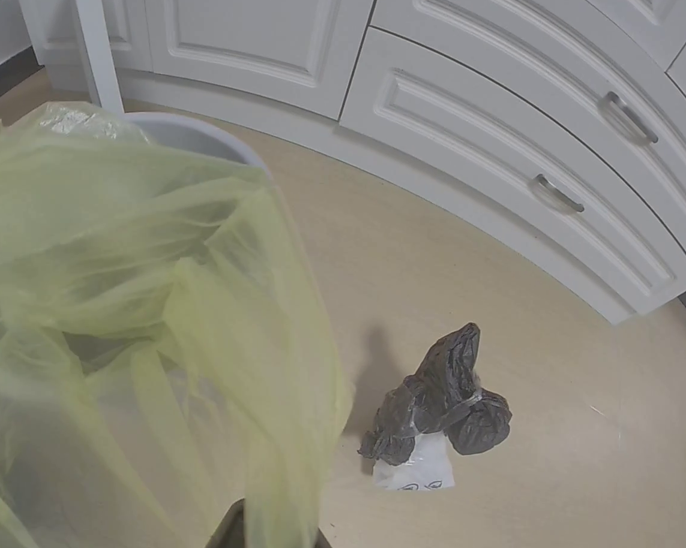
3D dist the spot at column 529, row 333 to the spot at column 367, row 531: 446 millimetres
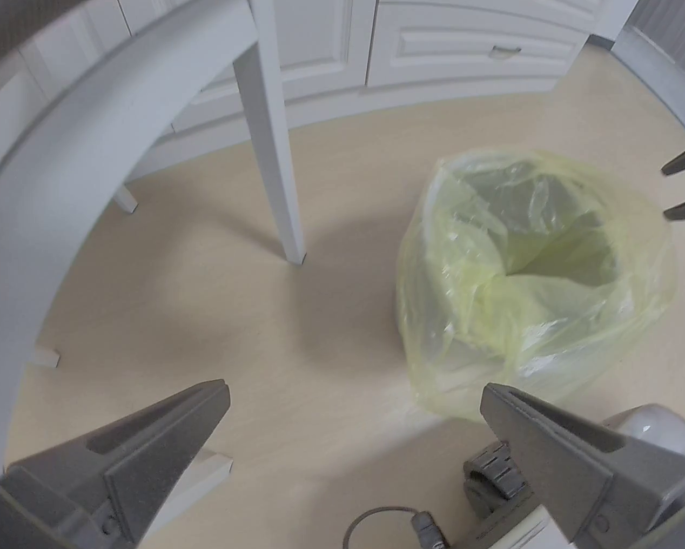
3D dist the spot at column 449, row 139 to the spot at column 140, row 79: 656 millimetres
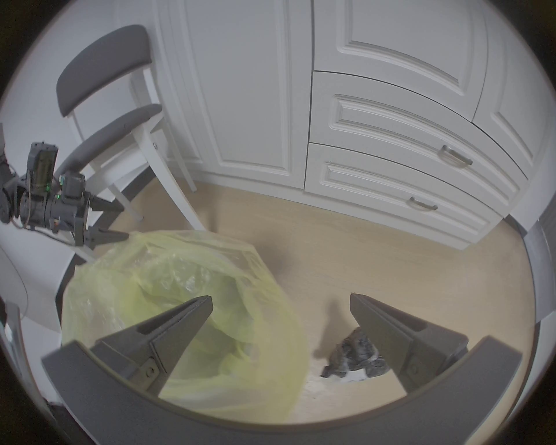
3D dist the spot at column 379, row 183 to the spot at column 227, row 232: 529 millimetres
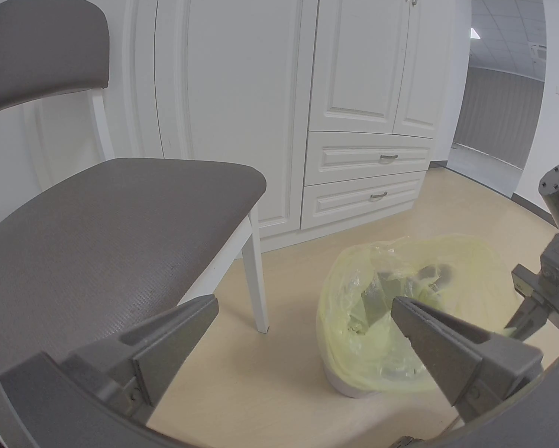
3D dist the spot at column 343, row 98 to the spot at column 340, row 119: 67 millimetres
